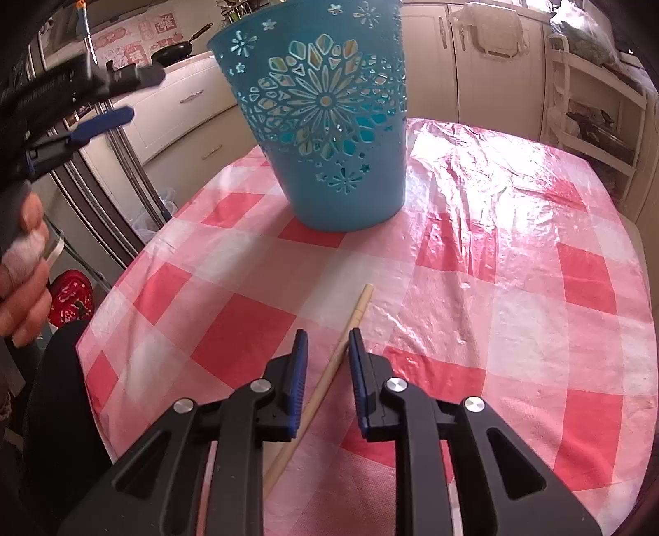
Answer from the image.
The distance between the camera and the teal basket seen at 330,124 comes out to 4.6 inches.
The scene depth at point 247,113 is 5.0 inches.
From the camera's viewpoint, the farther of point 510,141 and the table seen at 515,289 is point 510,141.
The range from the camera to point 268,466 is 3.7 inches.
